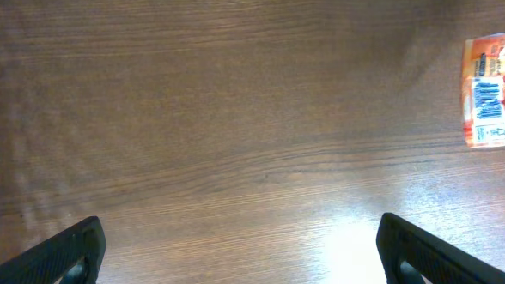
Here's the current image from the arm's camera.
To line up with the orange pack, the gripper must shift right.
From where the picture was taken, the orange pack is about 20.5 centimeters away.
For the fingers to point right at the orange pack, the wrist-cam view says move up.
